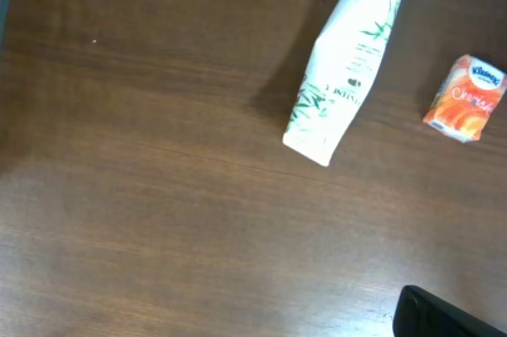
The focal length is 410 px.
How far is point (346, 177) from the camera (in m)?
0.427
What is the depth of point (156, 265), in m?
0.423
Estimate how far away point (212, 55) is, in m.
0.415
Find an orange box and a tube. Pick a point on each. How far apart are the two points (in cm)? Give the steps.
Orange box: at (476, 85), depth ≈ 39.8 cm
Tube: at (356, 31), depth ≈ 38.4 cm
Offset across the image ≈ 13.4 cm
Depth offset = 39.8 − 38.4 = 1.4 cm
Distance = √(offset across the image² + depth offset²) = √(13.4² + 1.4²) = 13.5 cm
